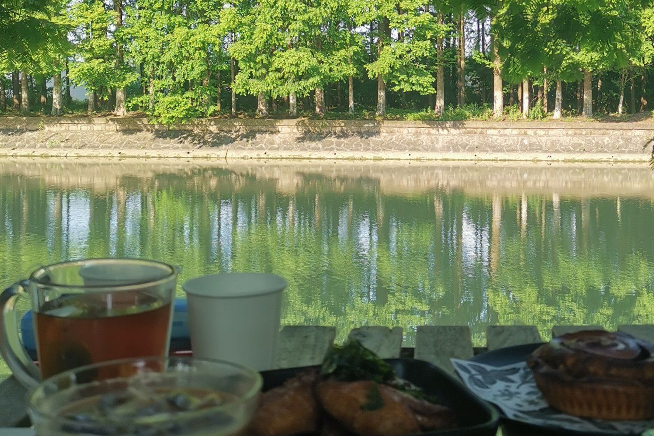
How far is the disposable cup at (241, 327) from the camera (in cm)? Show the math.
Edges: (183, 284), (287, 284)
True span: about 7.5 cm
Span in the image = 287 - 183 = 104 px
Focal length: about 1000 px
Depth = focal length * true span / span in the image = 1000 * 7.5 / 104 = 72.1 cm
